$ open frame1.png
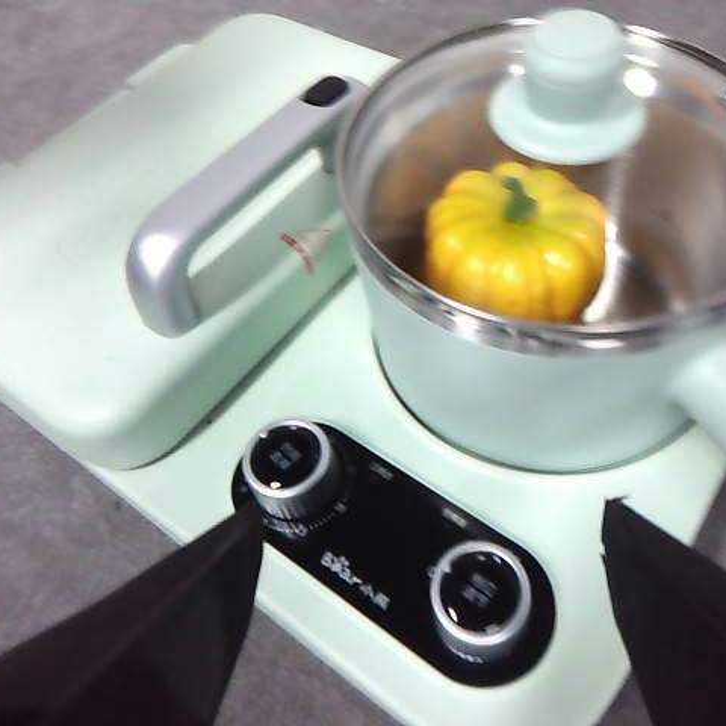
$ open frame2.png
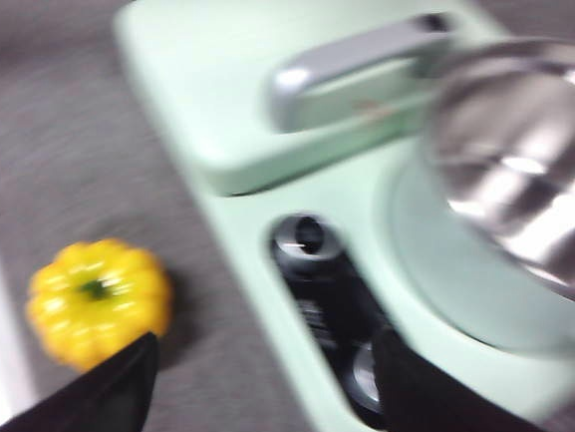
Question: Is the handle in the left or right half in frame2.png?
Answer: Right

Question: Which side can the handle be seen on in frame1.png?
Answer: Left

